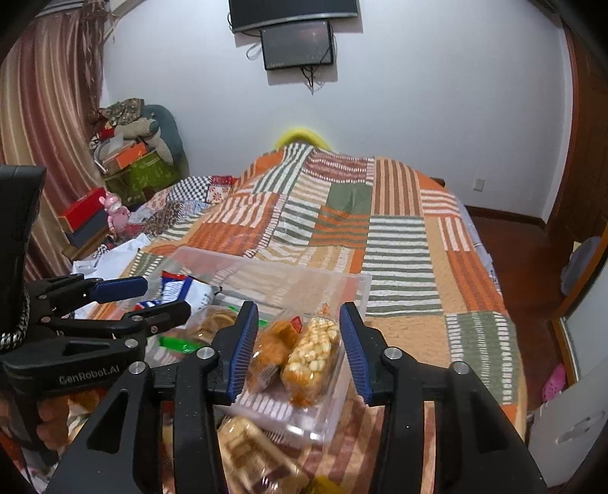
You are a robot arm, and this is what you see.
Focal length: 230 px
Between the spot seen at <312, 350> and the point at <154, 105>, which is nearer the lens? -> spot seen at <312, 350>
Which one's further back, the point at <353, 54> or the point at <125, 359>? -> point at <353, 54>
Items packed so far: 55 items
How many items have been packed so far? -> 55 items
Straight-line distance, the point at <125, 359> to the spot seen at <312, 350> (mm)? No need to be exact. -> 149
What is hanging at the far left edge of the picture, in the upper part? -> It is a striped curtain in brownish and reddish tones.
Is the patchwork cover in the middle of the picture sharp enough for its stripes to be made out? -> Yes, the stripes are clear
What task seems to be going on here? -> Sorting packaged snacks with a plastic bin
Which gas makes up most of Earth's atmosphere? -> Nitrogen makes up most of Earth's atmosphere.
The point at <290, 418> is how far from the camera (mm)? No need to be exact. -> 178
